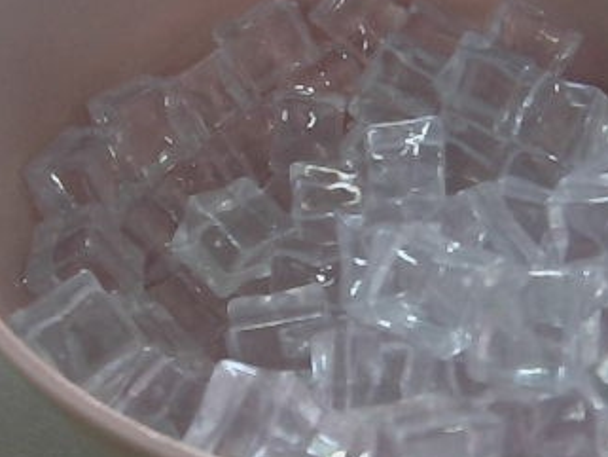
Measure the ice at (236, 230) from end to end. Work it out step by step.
Real size ~ 2.9 cm
Edge pixels: (195, 274), (266, 198)
Apparent size = sqrt((266 - 195)**2 + (274 - 198)**2) = 104 px
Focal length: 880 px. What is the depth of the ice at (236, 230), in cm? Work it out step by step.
Depth = focal length * real size / apparent size = 880 * 2.9 / 104 = 24.5 cm
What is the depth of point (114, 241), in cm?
22.5
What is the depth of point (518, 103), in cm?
23.7
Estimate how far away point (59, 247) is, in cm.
21.4
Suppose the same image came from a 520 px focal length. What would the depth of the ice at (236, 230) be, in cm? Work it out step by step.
Depth = focal length * real size / apparent size = 520 * 2.9 / 104 = 14.5 cm
